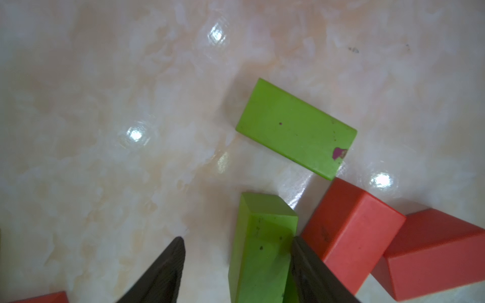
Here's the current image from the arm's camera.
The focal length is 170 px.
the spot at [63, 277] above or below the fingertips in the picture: Below
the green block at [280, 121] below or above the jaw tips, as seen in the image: Above
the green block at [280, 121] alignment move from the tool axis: Right 1 in, up 2 in
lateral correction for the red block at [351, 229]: Right
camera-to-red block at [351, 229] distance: 4 in
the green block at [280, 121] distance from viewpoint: 4 in
